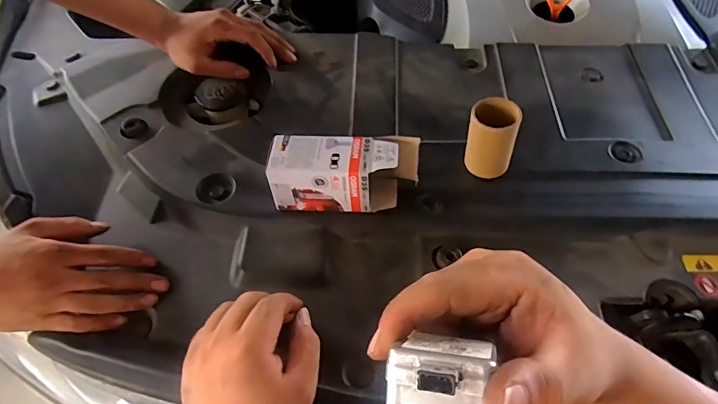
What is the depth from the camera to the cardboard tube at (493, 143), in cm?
40.7
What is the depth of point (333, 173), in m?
0.374
